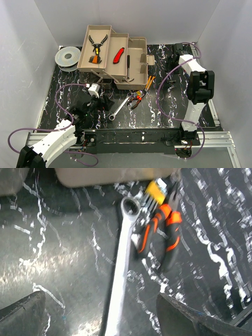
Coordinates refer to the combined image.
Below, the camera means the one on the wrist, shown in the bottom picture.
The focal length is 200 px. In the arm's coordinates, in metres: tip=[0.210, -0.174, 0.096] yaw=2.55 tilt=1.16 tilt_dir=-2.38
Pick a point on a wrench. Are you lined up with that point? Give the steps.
Wrench: pixel (119, 284)
Going straight down, the gripper lands at: (66, 304)
Gap right in the picture ≈ 0.063 m
Gap up in the picture ≈ 0.026 m
Picture right, in the arm's axes = (cos(yaw), sin(yaw)) = (cos(2.55), sin(2.55)) = (-0.830, 0.558)
Picture up, in the arm's axes = (-sin(yaw), cos(yaw)) = (-0.558, -0.830)
Move = gap right × picture right + gap up × picture up = 0.063 × (-0.830, 0.558) + 0.026 × (-0.558, -0.830) = (-0.067, 0.014) m
Target = tip + move = (0.210, -0.174) + (-0.067, 0.014) = (0.143, -0.160) m
Distance to move = √((-0.067)² + 0.014²) = 0.068 m
Lined up (within 0.02 m)? 0.068 ≥ 0.02, so no
